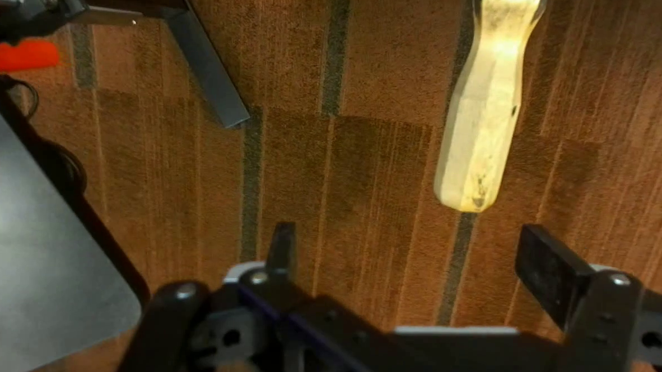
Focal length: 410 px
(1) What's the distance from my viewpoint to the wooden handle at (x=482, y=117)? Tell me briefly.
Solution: Approximately 21.8cm.
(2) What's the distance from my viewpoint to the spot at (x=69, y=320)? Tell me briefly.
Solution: Approximately 25.5cm.
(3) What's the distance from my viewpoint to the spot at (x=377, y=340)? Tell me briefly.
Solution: Approximately 8.3cm.
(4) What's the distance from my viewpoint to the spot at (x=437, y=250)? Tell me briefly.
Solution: Approximately 122.7cm.
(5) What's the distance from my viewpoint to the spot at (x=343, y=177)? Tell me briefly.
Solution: Approximately 114.1cm.
